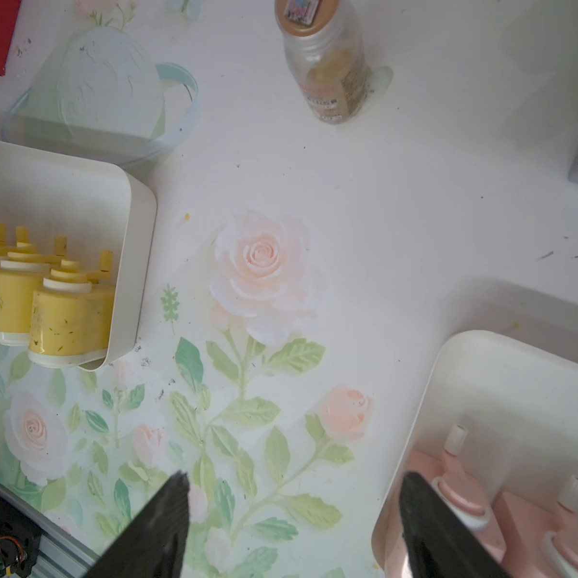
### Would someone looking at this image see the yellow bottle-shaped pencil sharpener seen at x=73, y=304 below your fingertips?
No.

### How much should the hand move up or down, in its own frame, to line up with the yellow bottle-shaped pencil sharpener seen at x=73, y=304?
Move 37 mm down.

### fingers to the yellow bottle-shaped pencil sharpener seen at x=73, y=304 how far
The gap is 267 mm.

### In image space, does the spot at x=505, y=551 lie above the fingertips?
No.

